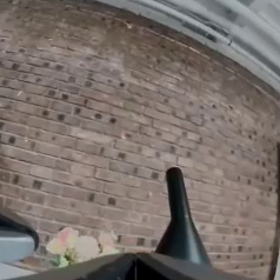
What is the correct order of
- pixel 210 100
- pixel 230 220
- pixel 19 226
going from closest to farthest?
pixel 19 226 → pixel 230 220 → pixel 210 100

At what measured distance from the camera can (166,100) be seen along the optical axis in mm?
1115

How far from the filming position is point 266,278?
100.2 centimetres

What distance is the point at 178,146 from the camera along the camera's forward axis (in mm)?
1044

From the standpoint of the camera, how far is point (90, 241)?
387 millimetres

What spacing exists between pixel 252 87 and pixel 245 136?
1.926 feet

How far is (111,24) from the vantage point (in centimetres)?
118.4

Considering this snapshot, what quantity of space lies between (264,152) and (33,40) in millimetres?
1893

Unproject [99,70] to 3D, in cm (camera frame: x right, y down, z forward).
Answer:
(-24.0, -42.2, 102.7)

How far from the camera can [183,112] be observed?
1131 millimetres

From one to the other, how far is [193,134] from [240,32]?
3.232ft

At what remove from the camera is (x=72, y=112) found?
0.897 m

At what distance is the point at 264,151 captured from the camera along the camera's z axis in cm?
133.1

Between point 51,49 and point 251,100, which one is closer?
point 51,49

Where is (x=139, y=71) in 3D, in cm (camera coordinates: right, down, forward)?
(-0.3, -44.3, 111.6)

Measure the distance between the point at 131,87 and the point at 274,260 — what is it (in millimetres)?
1755

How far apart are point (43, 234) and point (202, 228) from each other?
86.7cm

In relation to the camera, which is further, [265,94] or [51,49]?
[265,94]

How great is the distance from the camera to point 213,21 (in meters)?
1.225

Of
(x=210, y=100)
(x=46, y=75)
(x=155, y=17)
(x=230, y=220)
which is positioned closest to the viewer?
(x=46, y=75)

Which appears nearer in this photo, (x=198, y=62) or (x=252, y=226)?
(x=252, y=226)

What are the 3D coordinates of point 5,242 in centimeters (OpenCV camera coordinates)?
(-12.3, 9.1, 12.2)

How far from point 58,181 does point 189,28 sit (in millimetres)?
1609
